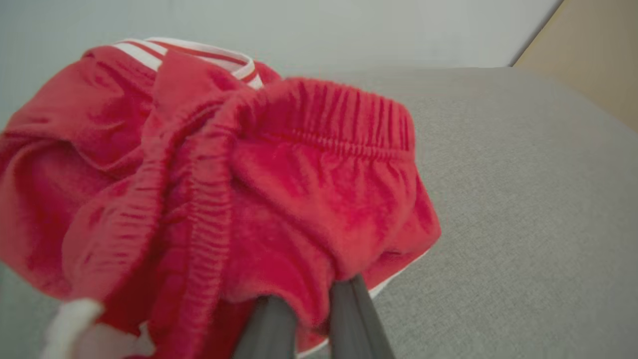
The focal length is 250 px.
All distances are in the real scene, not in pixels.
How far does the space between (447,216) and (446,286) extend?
0.059m

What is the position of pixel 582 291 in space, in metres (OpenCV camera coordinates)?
(0.197, 0.070, 0.171)

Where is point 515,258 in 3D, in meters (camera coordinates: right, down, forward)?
(0.148, 0.046, 0.180)

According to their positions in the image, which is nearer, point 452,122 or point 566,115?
point 452,122

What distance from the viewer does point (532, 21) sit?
676 millimetres

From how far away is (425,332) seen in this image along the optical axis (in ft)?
0.469

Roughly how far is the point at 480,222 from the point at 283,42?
484 millimetres

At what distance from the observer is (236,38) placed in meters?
0.446

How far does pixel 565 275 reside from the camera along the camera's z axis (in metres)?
0.177

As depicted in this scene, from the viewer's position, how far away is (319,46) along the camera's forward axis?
521 millimetres

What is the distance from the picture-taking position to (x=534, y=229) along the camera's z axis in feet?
0.658

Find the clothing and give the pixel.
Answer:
(278,200)

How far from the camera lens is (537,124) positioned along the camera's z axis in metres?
0.311

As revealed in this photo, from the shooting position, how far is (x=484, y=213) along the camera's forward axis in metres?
0.203

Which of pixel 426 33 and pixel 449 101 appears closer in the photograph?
pixel 449 101

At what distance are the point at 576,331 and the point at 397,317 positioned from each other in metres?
0.128

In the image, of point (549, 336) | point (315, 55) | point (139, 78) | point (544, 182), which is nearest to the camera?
point (139, 78)

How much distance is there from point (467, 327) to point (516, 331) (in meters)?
0.033

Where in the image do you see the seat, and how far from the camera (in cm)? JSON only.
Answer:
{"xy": [499, 200], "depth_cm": 21.5}
